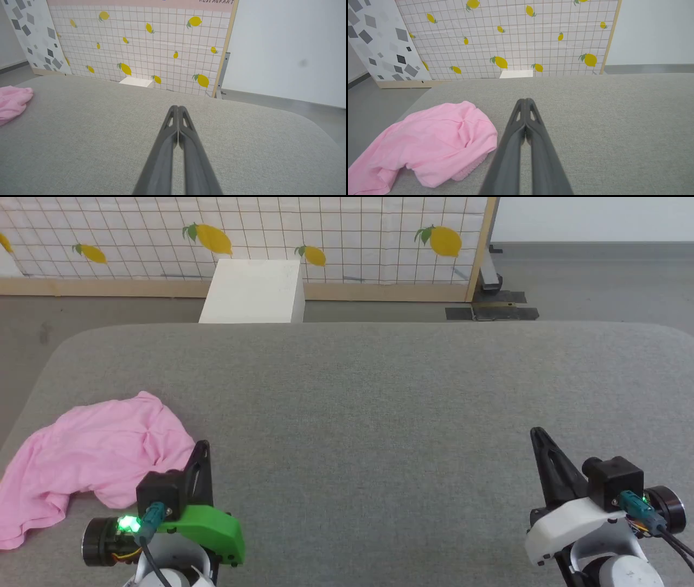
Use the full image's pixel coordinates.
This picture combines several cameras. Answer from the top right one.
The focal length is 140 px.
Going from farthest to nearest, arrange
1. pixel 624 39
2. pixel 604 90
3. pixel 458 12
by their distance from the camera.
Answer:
pixel 624 39 > pixel 458 12 > pixel 604 90

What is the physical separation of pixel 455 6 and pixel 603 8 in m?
0.797

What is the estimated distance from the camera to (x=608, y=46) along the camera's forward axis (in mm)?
820

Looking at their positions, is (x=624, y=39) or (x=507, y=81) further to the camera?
(x=624, y=39)

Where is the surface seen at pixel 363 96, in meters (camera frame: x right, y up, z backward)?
(-1.322, 0.003, -1.095)

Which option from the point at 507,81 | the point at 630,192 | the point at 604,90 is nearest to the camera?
the point at 630,192

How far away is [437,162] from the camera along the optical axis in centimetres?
18.9

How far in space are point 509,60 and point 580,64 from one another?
1.518ft

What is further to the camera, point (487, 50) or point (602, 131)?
point (487, 50)

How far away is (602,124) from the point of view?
0.268 m

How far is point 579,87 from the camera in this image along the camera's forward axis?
37.7 centimetres

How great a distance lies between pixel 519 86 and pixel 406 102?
3.353ft

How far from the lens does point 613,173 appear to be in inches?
7.89

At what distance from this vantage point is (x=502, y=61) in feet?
3.049

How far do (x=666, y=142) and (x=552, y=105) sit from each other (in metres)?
0.208

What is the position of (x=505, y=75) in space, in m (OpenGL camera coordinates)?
(-0.105, 0.150, -0.923)

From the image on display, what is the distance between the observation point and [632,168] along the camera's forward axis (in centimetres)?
20.4

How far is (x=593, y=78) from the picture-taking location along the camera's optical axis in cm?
41.7

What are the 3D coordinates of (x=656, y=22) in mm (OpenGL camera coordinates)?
(911, 503, -874)

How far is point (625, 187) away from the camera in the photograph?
0.186 m

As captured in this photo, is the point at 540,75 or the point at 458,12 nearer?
the point at 458,12

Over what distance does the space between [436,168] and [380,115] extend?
1109 millimetres

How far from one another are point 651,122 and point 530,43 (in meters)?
0.721
